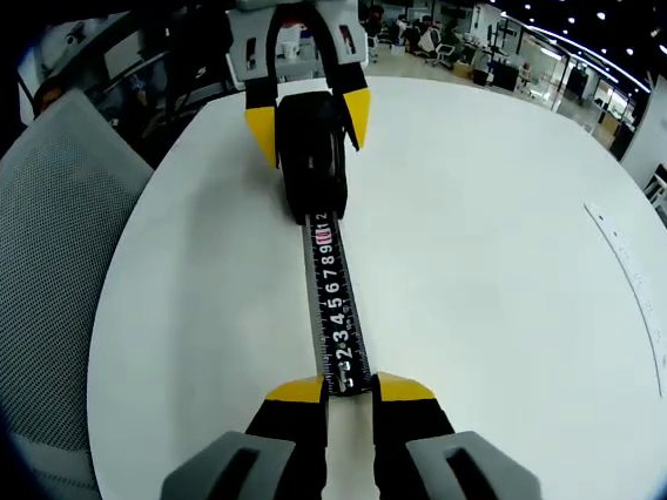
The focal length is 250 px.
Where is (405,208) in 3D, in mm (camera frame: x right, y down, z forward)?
(59, -35, 197)

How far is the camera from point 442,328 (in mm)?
137

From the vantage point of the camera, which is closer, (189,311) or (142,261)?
(189,311)

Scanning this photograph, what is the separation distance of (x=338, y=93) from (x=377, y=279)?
0.14 metres

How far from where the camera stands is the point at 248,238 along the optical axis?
185 mm

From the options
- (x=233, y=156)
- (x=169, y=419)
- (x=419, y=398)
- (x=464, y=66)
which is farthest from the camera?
(x=464, y=66)

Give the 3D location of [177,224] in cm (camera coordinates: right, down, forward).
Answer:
(-14.7, -2.5, 20.2)

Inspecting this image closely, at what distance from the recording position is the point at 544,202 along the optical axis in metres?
0.21

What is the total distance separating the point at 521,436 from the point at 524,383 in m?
0.04

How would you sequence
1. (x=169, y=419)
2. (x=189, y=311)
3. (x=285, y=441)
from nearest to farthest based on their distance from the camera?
1. (x=285, y=441)
2. (x=169, y=419)
3. (x=189, y=311)

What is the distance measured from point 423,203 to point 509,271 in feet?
0.30

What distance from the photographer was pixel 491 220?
0.19m

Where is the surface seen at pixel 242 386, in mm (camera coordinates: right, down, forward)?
(-53, 78, 121)

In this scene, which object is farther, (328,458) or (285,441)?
(328,458)

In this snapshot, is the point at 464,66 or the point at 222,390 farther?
the point at 464,66

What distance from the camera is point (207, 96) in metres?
0.82

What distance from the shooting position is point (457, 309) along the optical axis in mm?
144

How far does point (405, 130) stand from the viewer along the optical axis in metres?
0.28

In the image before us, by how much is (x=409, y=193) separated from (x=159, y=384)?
247 millimetres

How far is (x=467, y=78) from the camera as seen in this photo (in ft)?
9.75

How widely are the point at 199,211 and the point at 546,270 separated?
0.32m

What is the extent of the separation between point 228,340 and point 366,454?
0.344 ft

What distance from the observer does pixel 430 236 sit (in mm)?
179
